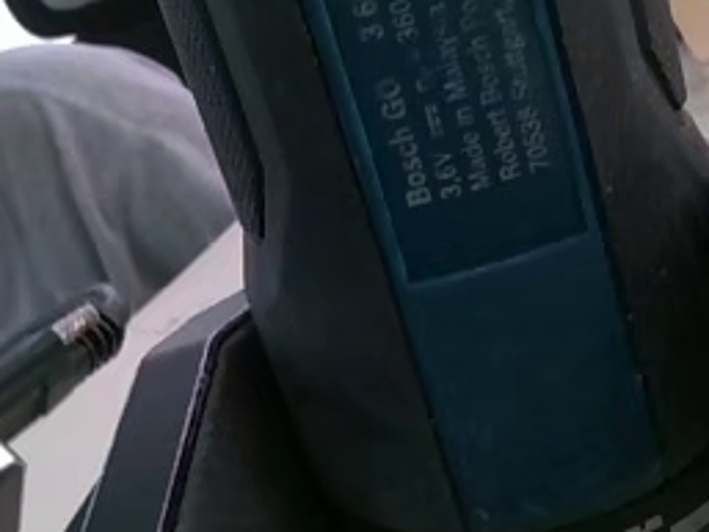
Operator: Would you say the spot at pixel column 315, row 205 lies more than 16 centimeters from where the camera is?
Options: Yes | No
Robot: No
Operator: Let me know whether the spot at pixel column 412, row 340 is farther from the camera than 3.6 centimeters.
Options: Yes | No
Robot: Yes
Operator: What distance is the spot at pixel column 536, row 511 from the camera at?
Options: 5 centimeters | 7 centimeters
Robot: 7 centimeters
